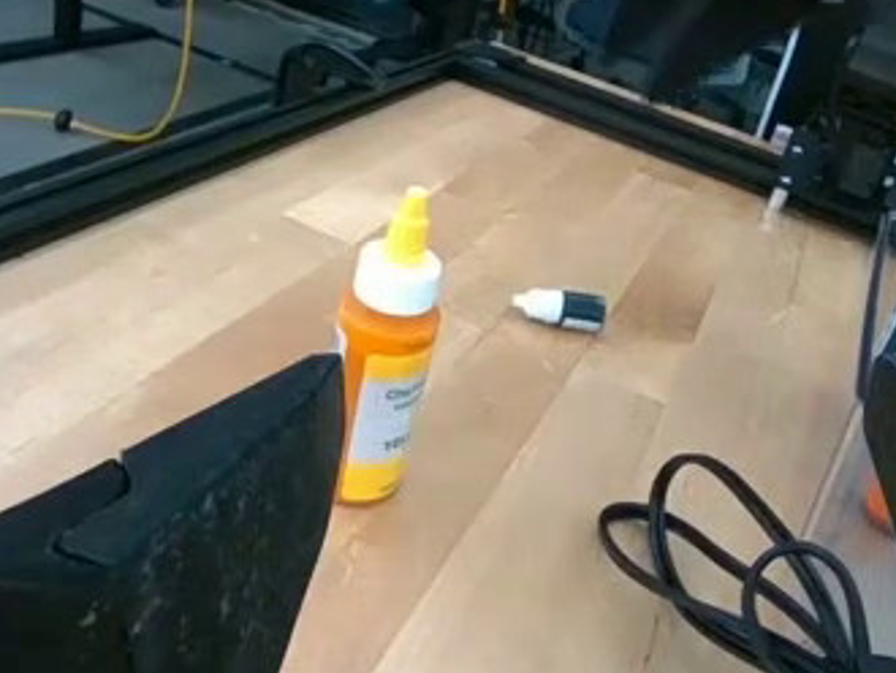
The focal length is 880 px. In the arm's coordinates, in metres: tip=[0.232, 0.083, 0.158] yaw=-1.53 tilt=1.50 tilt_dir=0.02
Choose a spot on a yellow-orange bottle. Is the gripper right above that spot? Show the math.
Yellow-orange bottle: pixel (392, 316)
Where the gripper would land: below the image
Offset right in the image ≈ -0.024 m
Offset up in the image ≈ 0.163 m
Image right, in the arm's axes = (cos(yaw), sin(yaw)) = (cos(-1.53), sin(-1.53)) = (0.041, -0.999)
Image up, in the arm's axes = (-sin(yaw), cos(yaw)) = (0.999, 0.041)
Move = offset right × image right + offset up × image up = -0.024 × (0.041, -0.999) + 0.163 × (0.999, 0.041) = (0.162, 0.031) m
Goal = tip + move = (0.232, 0.083) + (0.162, 0.031) = (0.394, 0.114) m
Length of the move = √(0.162² + 0.031²) = 0.165 m
Lined up (within 0.02 m)? 0.165 ≥ 0.02, so no
